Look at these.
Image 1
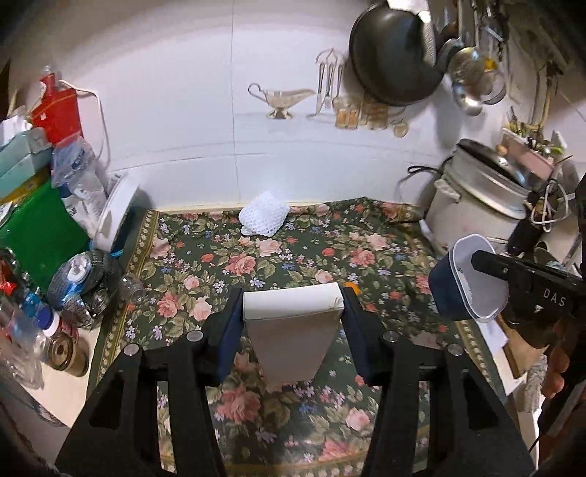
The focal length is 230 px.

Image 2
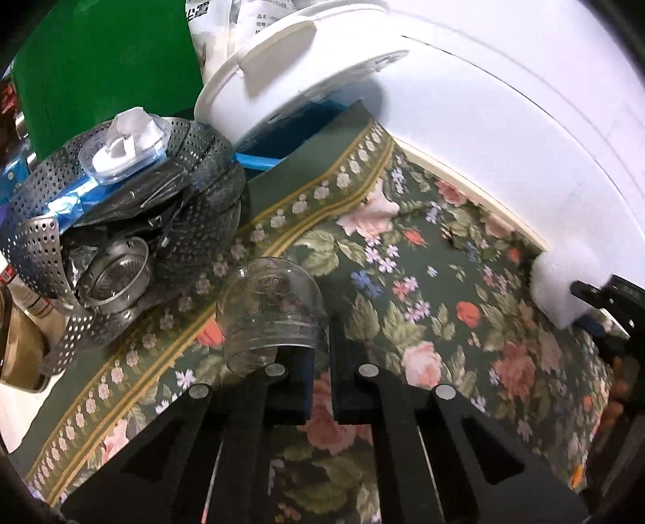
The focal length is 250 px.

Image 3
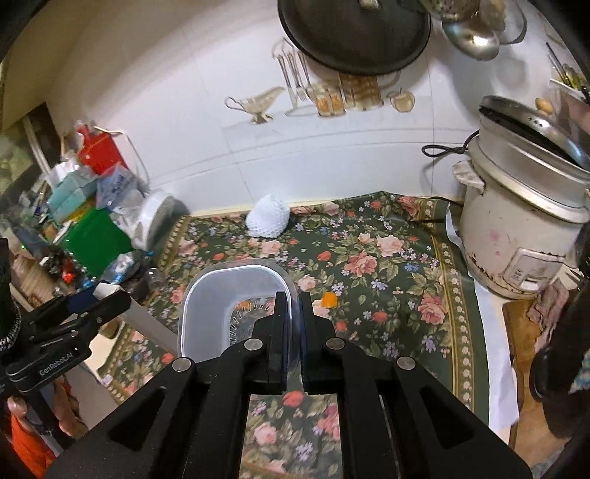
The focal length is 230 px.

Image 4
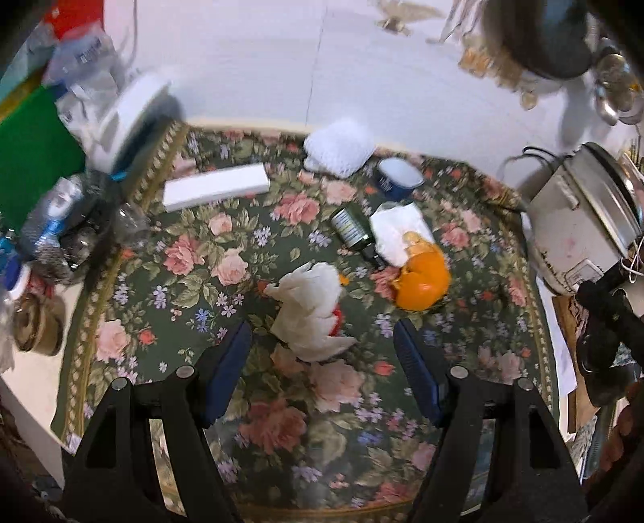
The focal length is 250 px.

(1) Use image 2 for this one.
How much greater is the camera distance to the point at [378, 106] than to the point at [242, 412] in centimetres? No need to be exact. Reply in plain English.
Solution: The gap is 16 cm.
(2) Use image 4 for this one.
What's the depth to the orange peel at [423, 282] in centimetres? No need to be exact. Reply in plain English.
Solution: Roughly 26 cm from the viewpoint.
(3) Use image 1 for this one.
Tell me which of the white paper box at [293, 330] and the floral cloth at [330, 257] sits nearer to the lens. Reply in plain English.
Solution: That would be the white paper box.
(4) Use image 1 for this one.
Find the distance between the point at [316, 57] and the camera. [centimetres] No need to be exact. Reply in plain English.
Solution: About 32 cm.
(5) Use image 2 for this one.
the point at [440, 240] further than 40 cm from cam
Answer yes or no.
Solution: no
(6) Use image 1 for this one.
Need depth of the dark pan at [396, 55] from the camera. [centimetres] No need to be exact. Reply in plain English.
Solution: 26 cm.
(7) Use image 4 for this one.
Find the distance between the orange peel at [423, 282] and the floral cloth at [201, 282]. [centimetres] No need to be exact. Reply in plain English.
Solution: Looks like 24 cm.
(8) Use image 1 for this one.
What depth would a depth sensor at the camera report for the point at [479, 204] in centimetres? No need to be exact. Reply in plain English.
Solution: About 33 cm.
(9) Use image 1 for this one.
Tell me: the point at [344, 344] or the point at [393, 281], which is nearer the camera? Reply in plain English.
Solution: That's the point at [344, 344].
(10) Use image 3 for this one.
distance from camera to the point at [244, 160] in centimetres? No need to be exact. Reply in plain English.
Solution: Depth: 48 cm.
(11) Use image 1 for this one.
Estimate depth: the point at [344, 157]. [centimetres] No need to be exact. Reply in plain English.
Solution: Maybe 47 cm.
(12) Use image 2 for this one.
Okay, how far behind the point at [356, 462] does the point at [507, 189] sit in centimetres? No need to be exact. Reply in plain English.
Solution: My estimate is 10 cm.
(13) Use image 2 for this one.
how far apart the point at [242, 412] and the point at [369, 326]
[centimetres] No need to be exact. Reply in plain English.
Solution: It's about 10 cm.
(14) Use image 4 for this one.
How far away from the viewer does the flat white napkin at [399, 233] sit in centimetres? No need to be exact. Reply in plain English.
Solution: About 29 cm from the camera.
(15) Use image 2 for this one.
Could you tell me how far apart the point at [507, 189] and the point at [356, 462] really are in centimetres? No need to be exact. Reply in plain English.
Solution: Estimated: 26 cm.
